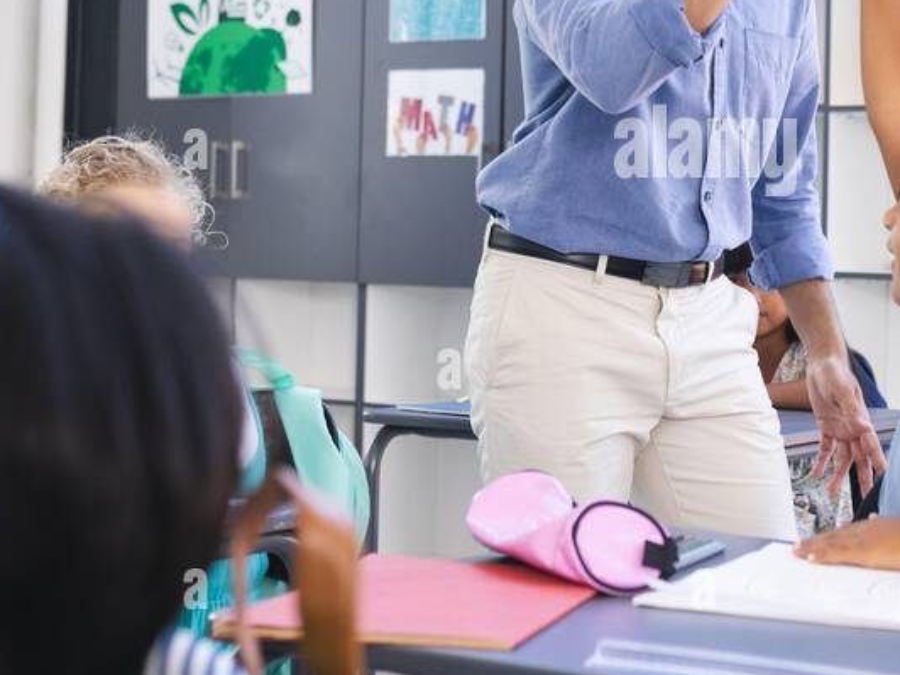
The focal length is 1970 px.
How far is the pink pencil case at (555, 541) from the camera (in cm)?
170.3
